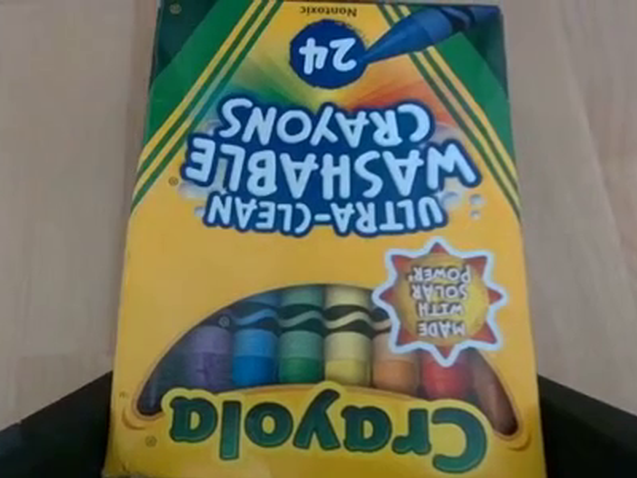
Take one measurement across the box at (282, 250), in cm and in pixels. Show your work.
Physical size ≈ 7.0 cm
Edges: (124, 244), (525, 260)
Size in pixels = √((525 − 124)² + (260 − 244)²) = 401 px
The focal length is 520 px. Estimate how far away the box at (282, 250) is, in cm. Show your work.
Depth = focal length × physical size ÷ size in pixels = 520 × 7.0 ÷ 401 = 9.1 cm
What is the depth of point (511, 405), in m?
0.080
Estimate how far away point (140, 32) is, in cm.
13.8
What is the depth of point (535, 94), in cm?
13.0
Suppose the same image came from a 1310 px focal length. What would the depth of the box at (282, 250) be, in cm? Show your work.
Depth = focal length × physical size ÷ size in pixels = 1310 × 7.0 ÷ 401 = 22.9 cm
